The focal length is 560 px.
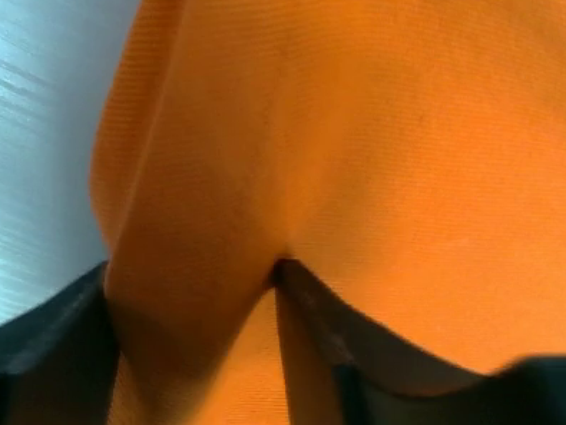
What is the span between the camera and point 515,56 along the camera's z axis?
12.5 centimetres

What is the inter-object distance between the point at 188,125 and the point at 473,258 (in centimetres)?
8.3

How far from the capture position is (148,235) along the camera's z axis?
11.7cm

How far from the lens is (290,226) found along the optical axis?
13.2 centimetres

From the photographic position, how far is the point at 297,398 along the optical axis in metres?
0.11

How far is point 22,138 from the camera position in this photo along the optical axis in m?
0.12

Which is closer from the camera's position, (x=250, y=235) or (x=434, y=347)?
(x=250, y=235)

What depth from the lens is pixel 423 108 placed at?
12.8cm

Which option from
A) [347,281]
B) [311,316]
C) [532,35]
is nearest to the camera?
[311,316]

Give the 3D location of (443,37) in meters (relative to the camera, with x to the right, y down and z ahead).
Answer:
(0.033, -0.037, 0.121)

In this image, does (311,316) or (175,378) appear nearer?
(311,316)

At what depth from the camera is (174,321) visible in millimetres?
126

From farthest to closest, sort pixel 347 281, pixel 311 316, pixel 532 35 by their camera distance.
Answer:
pixel 347 281 > pixel 532 35 > pixel 311 316

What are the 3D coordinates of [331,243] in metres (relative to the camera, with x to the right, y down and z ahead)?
(0.012, 0.008, 0.139)

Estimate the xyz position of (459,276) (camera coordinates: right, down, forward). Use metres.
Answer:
(0.045, 0.017, 0.151)

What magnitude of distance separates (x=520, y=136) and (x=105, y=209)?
0.318 ft

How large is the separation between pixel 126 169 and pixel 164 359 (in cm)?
4.5

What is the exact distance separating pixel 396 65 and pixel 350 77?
0.01m

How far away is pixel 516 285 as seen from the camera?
15.6 centimetres

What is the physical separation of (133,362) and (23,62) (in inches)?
2.81

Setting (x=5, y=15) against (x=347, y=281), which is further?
(x=347, y=281)

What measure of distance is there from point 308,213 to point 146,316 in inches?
1.74

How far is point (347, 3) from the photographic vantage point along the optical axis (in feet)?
0.37
